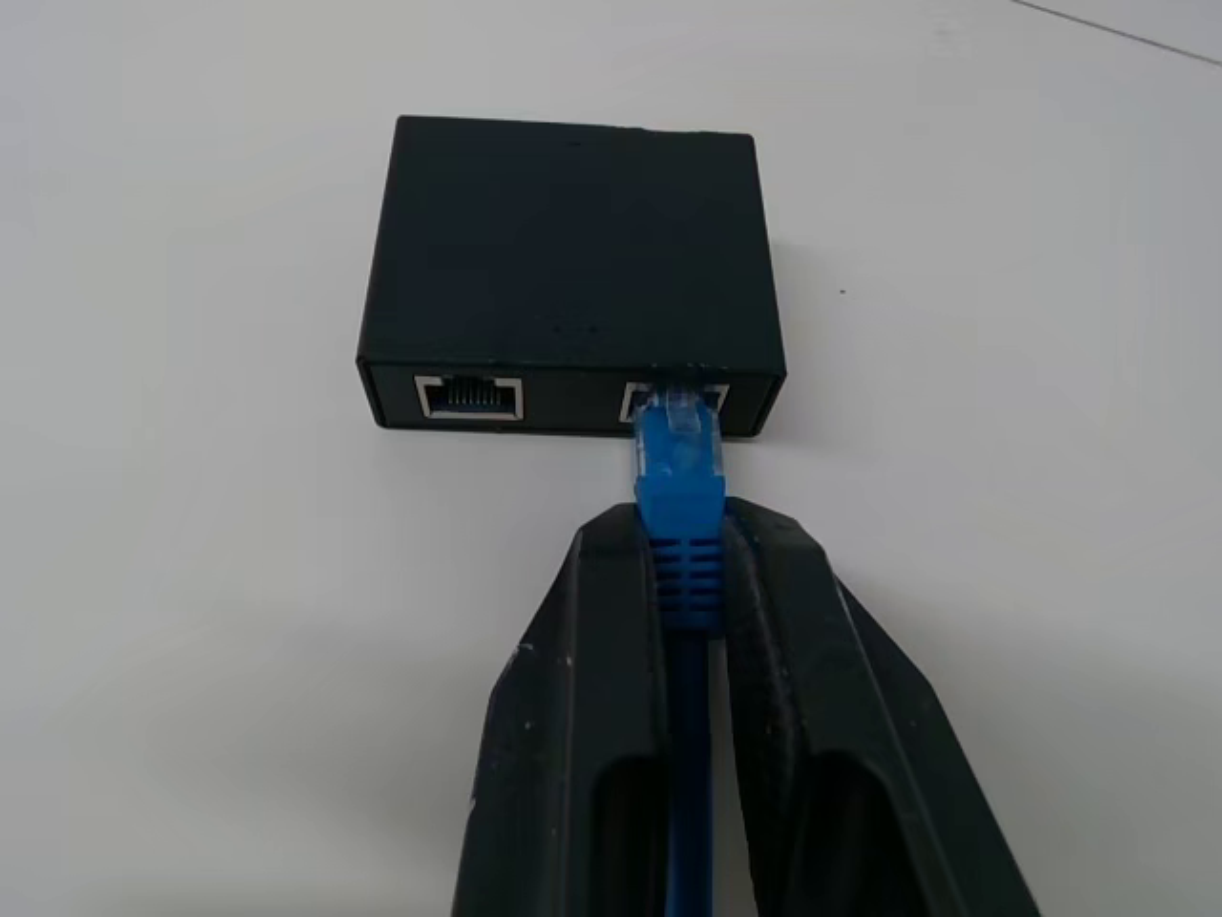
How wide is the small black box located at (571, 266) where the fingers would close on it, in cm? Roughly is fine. 6 centimetres
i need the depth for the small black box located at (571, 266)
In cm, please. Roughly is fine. 10 centimetres
